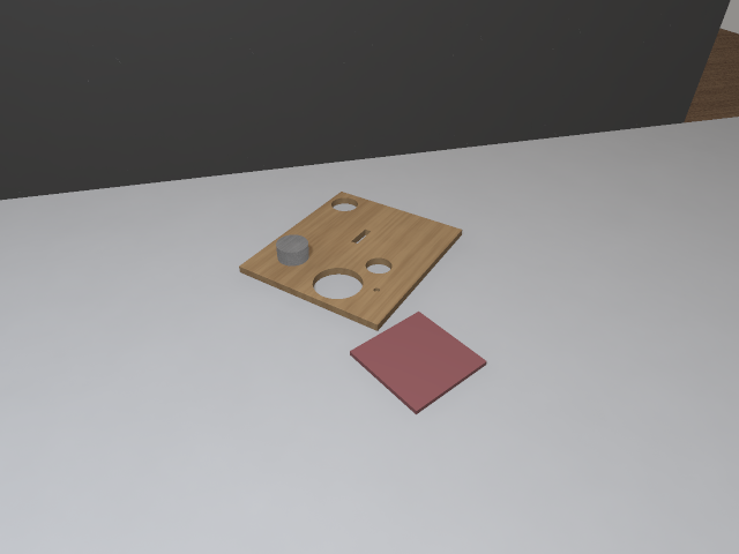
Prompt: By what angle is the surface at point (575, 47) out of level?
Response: 90°.

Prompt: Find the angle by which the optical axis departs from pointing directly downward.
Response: 52°.

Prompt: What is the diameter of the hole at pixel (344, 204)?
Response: 33 mm.

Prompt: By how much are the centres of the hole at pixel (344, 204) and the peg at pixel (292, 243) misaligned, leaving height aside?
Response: 124 mm.

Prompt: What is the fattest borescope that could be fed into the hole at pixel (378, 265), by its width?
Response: 28 mm.

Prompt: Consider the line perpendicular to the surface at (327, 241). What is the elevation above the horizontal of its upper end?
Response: 90°.

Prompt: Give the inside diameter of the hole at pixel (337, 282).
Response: 51 mm.

